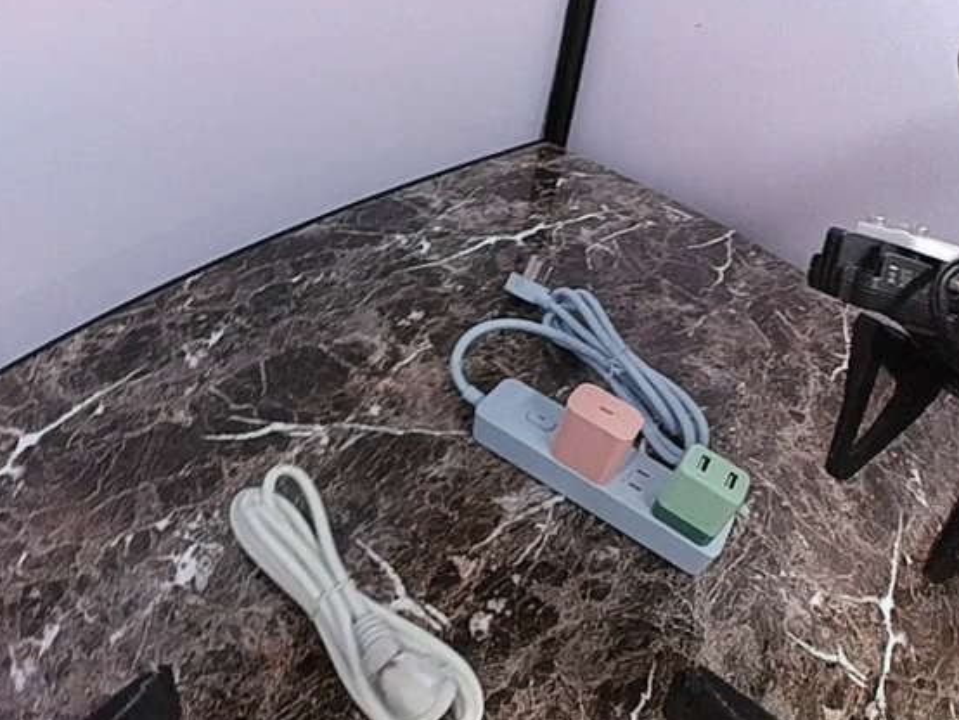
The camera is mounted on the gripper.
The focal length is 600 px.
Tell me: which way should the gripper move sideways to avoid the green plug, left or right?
Left.

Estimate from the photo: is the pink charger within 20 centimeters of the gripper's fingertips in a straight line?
Nope.

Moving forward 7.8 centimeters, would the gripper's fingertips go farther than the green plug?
Nope.

